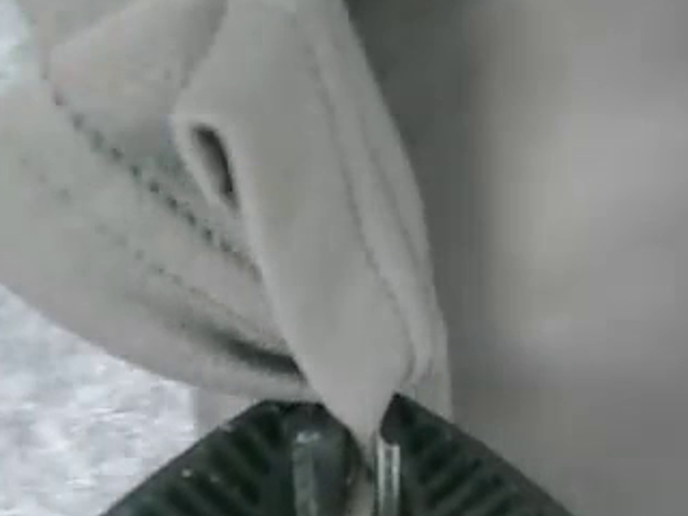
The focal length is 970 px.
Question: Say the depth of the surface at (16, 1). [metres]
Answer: About 0.135 metres

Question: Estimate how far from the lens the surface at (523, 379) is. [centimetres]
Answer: About 15.2 centimetres

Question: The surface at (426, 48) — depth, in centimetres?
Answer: About 13.6 centimetres

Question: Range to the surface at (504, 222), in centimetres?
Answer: About 14.4 centimetres

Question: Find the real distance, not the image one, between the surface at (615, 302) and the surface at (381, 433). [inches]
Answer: About 1.8 inches

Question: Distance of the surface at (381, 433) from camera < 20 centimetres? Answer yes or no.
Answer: Yes

